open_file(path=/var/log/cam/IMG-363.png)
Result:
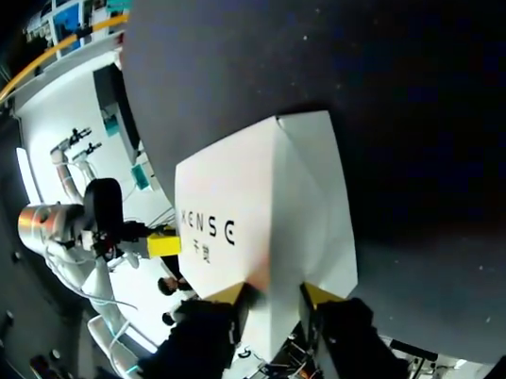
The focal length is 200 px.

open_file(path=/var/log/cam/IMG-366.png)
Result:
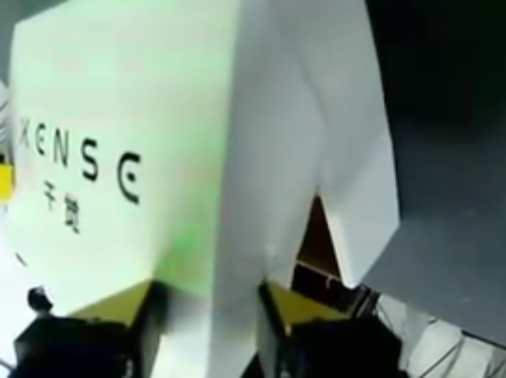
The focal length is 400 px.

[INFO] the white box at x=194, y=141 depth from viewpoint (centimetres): 9
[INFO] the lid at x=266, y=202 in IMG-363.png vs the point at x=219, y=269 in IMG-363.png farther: point at x=219, y=269 in IMG-363.png
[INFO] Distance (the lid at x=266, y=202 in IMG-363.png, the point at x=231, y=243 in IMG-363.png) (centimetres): 4
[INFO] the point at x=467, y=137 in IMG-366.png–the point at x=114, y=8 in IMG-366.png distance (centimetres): 12
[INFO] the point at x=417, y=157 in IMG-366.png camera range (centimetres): 15
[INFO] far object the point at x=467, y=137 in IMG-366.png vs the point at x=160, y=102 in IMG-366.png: point at x=467, y=137 in IMG-366.png
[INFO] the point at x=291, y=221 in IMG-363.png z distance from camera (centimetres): 9
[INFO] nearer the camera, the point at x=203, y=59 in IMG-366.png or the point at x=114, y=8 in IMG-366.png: point at x=203, y=59 in IMG-366.png
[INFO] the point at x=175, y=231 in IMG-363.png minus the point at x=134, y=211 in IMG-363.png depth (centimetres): -242
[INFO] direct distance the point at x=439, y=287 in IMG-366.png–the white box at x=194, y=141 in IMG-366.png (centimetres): 18
